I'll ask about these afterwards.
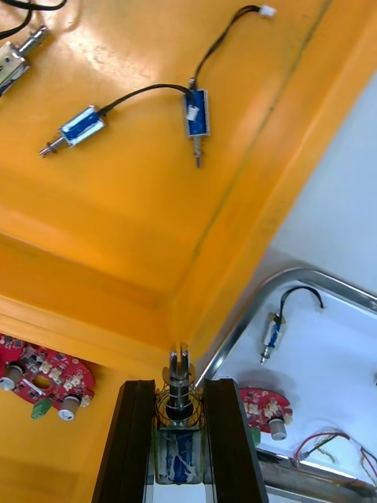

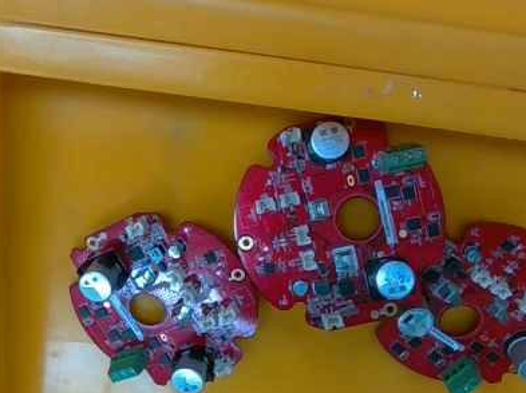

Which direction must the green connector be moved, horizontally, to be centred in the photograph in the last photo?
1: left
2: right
1

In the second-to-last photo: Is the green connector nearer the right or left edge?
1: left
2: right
1

